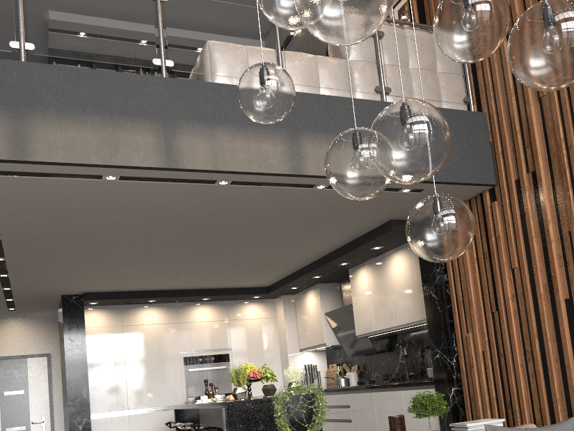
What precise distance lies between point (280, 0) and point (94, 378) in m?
7.01

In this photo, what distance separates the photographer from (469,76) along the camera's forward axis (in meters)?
5.19

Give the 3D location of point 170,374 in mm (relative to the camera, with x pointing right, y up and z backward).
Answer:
(-1586, -2144, -8103)

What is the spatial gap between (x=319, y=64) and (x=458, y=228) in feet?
9.43

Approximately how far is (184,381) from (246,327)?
1.20 metres

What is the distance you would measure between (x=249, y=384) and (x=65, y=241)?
6.98 feet

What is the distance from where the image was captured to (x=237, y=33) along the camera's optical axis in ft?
14.7

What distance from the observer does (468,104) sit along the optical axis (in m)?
5.29

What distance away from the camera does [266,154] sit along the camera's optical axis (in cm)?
419

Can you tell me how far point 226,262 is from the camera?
6.72 meters

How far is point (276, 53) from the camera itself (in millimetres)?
4591

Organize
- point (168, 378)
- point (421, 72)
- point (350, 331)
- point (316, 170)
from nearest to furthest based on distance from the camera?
point (316, 170) → point (421, 72) → point (350, 331) → point (168, 378)

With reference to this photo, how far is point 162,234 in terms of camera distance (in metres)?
5.35

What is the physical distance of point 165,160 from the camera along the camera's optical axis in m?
3.90

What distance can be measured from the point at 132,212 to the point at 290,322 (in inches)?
175

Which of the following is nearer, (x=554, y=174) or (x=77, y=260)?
(x=554, y=174)

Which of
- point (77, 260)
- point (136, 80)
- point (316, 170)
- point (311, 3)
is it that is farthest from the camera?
point (77, 260)

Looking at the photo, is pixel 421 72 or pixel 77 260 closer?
pixel 421 72

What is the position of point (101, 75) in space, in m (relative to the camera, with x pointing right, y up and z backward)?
(-1.12, 0.83, -3.91)

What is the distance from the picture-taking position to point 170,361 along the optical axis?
321 inches

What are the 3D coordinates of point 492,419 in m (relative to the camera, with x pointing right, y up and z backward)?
(1.47, -1.44, -4.13)

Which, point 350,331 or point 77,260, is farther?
point 350,331

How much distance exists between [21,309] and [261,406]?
181 inches
